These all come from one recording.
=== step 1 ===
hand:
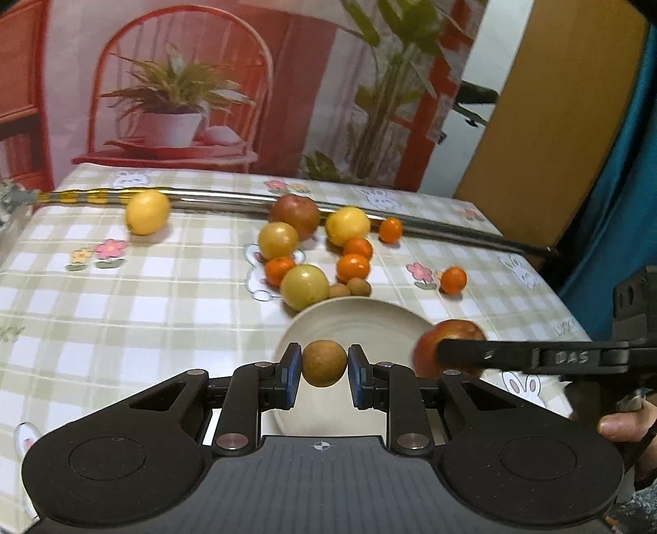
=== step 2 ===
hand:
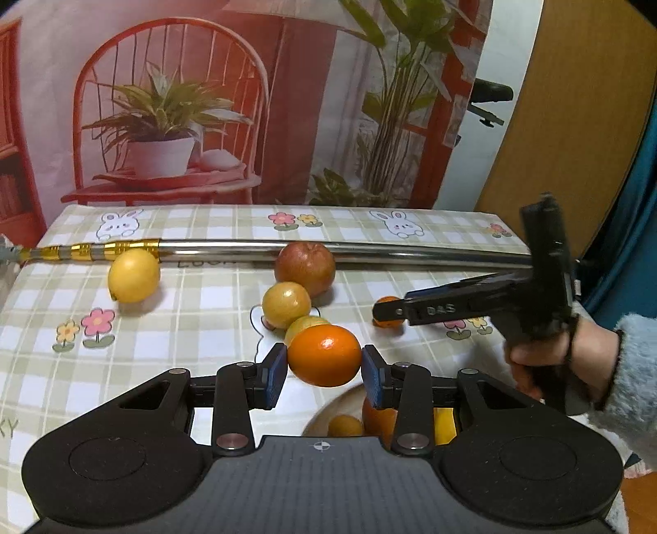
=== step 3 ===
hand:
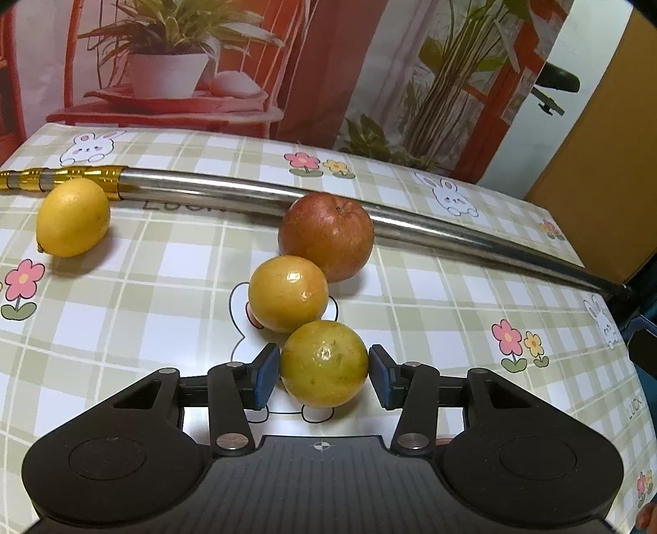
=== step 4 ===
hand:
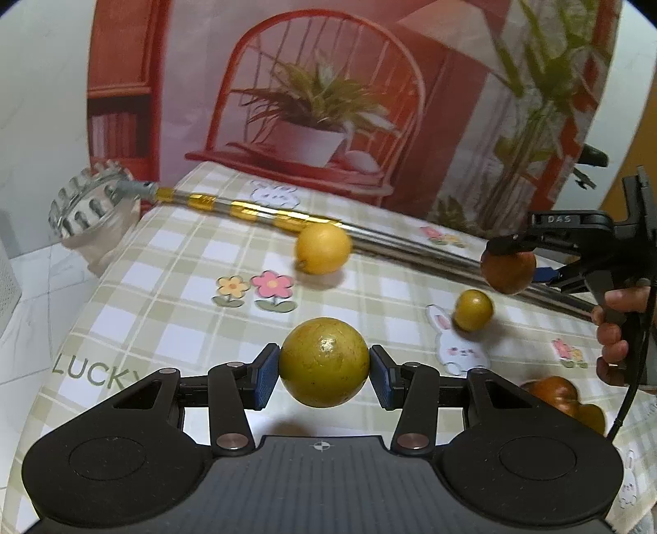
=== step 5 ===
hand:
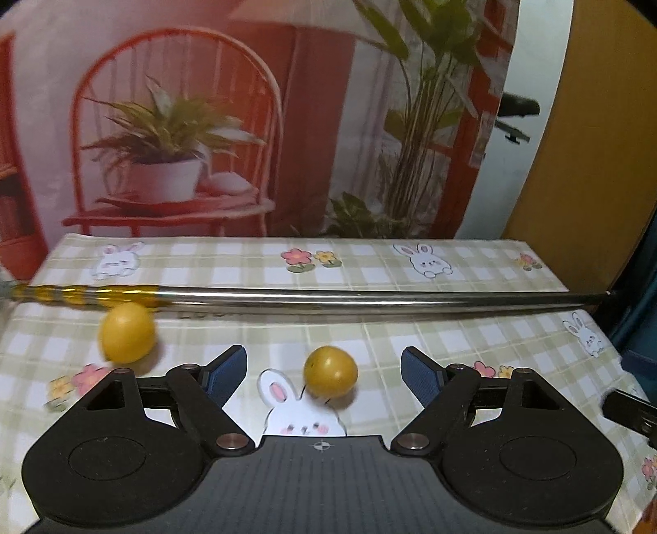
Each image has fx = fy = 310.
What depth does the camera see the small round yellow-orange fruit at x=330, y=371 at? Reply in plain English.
I'd say 234 mm.

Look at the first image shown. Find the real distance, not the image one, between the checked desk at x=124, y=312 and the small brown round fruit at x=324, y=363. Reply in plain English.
Roughly 218 mm.

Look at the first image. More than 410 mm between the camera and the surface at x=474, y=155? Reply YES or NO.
YES

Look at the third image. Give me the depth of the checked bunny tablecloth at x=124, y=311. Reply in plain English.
159 mm from the camera.

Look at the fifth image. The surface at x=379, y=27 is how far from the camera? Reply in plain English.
That's 396 mm.

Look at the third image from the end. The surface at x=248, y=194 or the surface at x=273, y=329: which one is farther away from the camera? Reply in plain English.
The surface at x=248, y=194 is further.

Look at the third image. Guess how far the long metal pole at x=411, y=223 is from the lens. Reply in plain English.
Close to 252 mm.

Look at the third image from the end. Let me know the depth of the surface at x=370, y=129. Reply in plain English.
It's roughly 520 mm from the lens.

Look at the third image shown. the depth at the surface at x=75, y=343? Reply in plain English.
About 135 mm from the camera.

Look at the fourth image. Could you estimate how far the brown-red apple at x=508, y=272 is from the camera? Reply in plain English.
That's 279 mm.

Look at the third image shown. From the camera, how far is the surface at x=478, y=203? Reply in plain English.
Approximately 381 mm.

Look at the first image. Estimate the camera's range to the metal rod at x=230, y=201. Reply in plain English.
The depth is 387 mm.

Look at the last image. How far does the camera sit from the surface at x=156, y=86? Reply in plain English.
Looks like 369 mm.

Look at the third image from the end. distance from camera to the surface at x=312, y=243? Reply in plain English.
182 mm, roughly.

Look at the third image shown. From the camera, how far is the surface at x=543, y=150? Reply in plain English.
773 mm.

